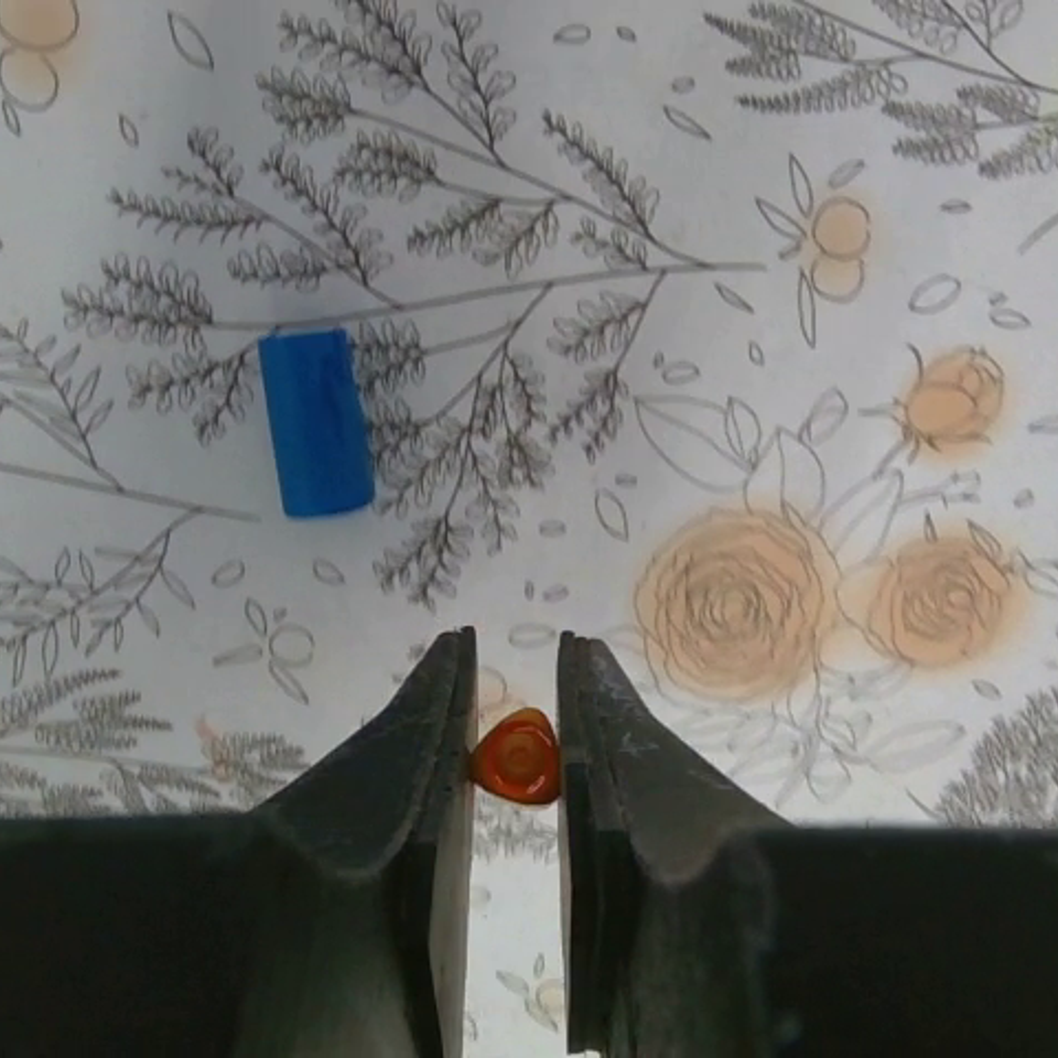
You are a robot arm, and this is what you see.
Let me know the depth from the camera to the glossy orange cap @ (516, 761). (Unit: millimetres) Roughly 121 millimetres from the viewpoint.
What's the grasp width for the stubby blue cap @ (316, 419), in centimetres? It measures about 1.6 centimetres.
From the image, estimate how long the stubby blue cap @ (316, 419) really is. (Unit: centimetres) 3.1 centimetres, roughly.
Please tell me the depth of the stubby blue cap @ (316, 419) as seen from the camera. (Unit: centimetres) That's 15.7 centimetres.
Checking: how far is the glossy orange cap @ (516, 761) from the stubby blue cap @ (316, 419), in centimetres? They're about 6.9 centimetres apart.
